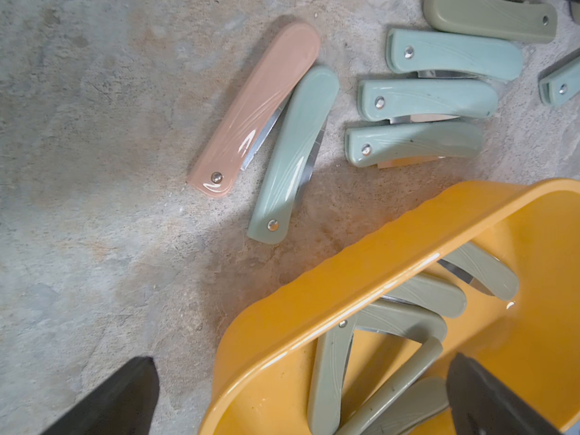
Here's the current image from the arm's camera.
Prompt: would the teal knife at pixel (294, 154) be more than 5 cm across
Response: no

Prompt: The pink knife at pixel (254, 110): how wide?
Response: 2 cm

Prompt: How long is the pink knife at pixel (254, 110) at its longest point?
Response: 10 cm

